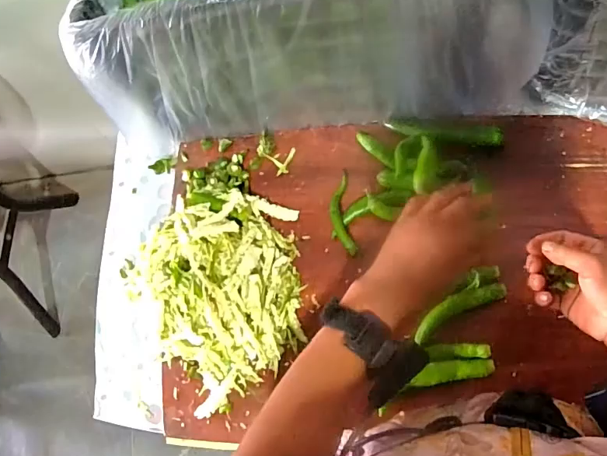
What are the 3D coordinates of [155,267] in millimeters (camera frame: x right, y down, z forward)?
(-177, 44, 546)

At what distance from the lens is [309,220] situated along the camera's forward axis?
575 mm

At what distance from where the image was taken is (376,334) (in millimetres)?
401

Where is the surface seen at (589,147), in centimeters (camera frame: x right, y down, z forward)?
(35.3, -10.7, 51.8)

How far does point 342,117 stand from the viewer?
57.2 cm

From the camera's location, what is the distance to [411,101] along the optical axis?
52.9 centimetres

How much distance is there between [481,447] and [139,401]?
0.445 meters

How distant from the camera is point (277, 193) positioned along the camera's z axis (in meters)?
0.595

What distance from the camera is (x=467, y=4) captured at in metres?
0.374

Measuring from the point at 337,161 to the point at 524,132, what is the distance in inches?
9.39

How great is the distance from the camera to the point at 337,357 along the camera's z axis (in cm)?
37.3

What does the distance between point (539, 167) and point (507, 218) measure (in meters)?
0.080

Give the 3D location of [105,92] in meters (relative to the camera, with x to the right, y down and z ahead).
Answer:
(-0.233, -0.150, 0.496)

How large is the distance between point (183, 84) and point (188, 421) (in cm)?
38.4

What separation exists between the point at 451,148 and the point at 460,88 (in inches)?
3.24

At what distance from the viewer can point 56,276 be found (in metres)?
1.477

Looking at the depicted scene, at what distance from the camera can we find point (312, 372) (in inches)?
14.17
